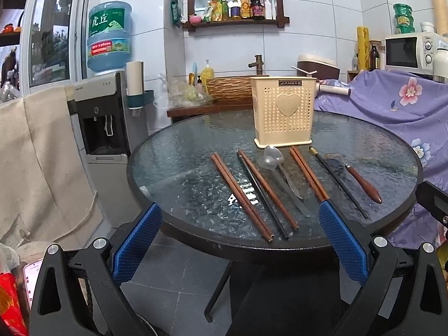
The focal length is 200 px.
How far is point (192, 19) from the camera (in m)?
1.142
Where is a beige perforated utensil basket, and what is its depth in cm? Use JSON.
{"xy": [283, 101], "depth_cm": 40.1}
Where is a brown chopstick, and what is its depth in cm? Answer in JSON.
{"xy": [254, 170], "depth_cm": 33.1}
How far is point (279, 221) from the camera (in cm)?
21.8
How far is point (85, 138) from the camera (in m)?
0.818
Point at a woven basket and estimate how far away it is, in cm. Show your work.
Location: (233, 88)
Edges: (229, 76), (230, 100)
Apparent span = √((230 − 229)² + (100 − 76)²) = 24 px
True span ≈ 13.0 cm
Depth = focal length × true span / apparent span = 200 × 13.0 / 24 = 108.3 cm
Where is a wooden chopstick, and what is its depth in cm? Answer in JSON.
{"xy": [320, 192], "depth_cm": 26.0}
